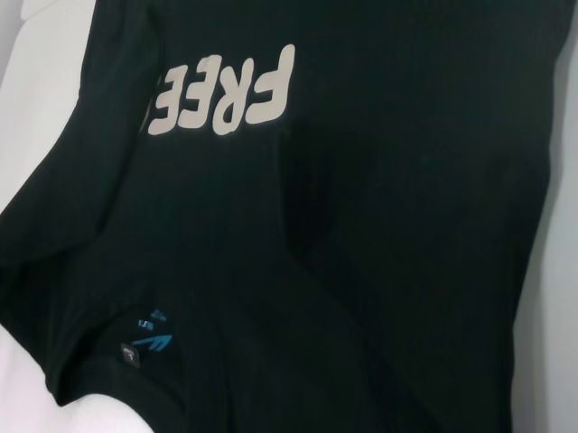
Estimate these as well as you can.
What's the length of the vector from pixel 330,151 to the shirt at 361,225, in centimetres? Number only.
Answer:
4.9
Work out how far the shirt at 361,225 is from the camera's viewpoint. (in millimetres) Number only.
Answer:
268
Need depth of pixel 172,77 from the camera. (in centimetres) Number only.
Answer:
42.8
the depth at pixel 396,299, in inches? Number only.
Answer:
9.7
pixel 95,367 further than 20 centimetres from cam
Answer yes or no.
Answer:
Yes.
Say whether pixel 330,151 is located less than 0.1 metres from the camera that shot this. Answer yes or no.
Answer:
No.
